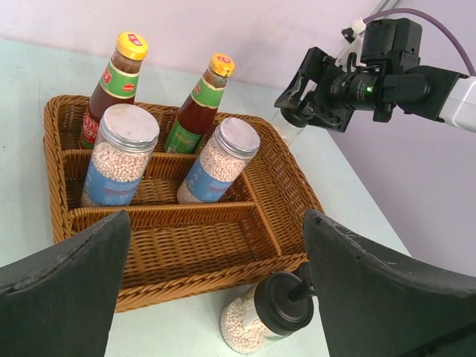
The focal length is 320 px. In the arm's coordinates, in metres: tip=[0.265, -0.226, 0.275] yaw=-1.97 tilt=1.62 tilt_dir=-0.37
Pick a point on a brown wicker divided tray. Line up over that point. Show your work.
Brown wicker divided tray: at (210, 247)
Spot straight below the gripper: (103, 356)
Error right in the picture ≈ 0.112 m
Error up in the picture ≈ 0.151 m
Picture right, in the arm's axes = (cos(yaw), sin(yaw)) = (cos(-1.97), sin(-1.97)) = (-0.389, -0.921)
Picture up, in the arm's axes = (-sin(yaw), cos(yaw)) = (0.921, -0.389)
Move = error right * picture right + error up * picture up = 0.112 * (-0.389, -0.921) + 0.151 * (0.921, -0.389) = (0.096, -0.162) m
New position = tip + move = (0.265, -0.226) + (0.096, -0.162) = (0.361, -0.388) m
Length of the move = sqrt(0.096^2 + (-0.162)^2) = 0.188 m
Lined up already (within 0.02 m)? 0.188 >= 0.02, so no
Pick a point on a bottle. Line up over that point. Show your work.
Bottle: at (116, 88)
Spot straight below the gripper: (103, 356)
Error right in the picture ≈ -0.071 m (as if seen from straight overhead; perspective puts the point's pixel right of the landing spot)
Error up in the picture ≈ 0.232 m
Picture right, in the arm's axes = (cos(yaw), sin(yaw)) = (cos(-1.97), sin(-1.97)) = (-0.389, -0.921)
Picture up, in the arm's axes = (-sin(yaw), cos(yaw)) = (0.921, -0.389)
Move = error right * picture right + error up * picture up = -0.071 * (-0.389, -0.921) + 0.232 * (0.921, -0.389) = (0.241, -0.025) m
New position = tip + move = (0.265, -0.226) + (0.241, -0.025) = (0.506, -0.251) m
Length of the move = sqrt(0.241^2 + (-0.025)^2) = 0.242 m
Lined up already (within 0.02 m)? 0.242 >= 0.02, so no
